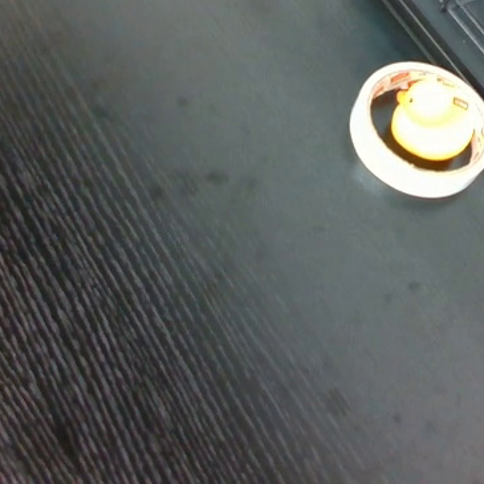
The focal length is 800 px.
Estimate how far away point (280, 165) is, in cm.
47.8
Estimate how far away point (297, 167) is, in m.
0.481
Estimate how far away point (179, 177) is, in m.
0.453
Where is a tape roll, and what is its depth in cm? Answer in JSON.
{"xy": [402, 175], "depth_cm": 48.8}
